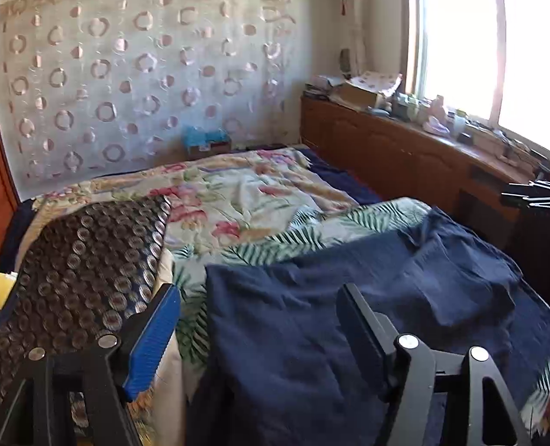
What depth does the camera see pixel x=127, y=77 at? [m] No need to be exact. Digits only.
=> 1.38
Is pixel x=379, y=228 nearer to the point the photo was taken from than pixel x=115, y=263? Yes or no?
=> no
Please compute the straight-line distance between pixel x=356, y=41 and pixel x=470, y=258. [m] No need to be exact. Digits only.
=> 2.04
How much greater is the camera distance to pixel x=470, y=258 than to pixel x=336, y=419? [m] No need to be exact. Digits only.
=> 0.16
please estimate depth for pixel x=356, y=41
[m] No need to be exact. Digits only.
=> 1.69
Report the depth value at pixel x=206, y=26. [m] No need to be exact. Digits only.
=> 1.44
